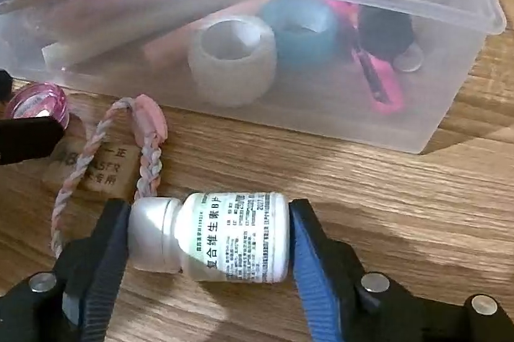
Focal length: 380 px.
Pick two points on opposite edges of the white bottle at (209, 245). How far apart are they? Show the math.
Real size ≈ 2.7 cm
Endpoints: (209, 193), (209, 280)
Size in pixels = 280 - 193 = 87 px
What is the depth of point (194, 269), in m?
0.107
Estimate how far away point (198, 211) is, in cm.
11.1
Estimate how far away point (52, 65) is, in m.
0.183
